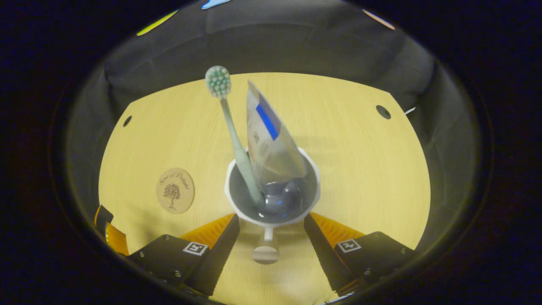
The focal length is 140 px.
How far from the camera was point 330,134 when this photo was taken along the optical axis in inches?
8.94

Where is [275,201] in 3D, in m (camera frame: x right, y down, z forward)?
(0.009, 0.053, 0.179)

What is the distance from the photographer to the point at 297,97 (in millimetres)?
268

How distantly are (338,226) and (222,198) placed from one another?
0.514ft

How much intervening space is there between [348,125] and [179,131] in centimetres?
34.2

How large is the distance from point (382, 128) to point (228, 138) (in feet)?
1.10

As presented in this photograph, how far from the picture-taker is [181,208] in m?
0.18

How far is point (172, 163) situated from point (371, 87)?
2.019ft

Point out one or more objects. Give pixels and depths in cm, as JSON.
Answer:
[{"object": "cup handle", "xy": [266, 250], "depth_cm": 8.4}]

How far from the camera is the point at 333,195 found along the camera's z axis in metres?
0.19

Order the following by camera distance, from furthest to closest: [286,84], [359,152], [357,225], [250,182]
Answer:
[286,84] > [359,152] > [357,225] > [250,182]

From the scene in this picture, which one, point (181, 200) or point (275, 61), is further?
point (275, 61)

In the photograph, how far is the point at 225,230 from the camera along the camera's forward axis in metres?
0.11

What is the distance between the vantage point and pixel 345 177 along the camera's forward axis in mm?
196

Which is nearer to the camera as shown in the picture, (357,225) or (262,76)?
(357,225)

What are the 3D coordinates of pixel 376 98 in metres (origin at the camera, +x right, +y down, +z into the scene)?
(0.332, -0.233, 0.281)

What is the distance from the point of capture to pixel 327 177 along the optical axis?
0.20 meters

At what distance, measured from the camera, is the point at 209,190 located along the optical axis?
19.5 cm
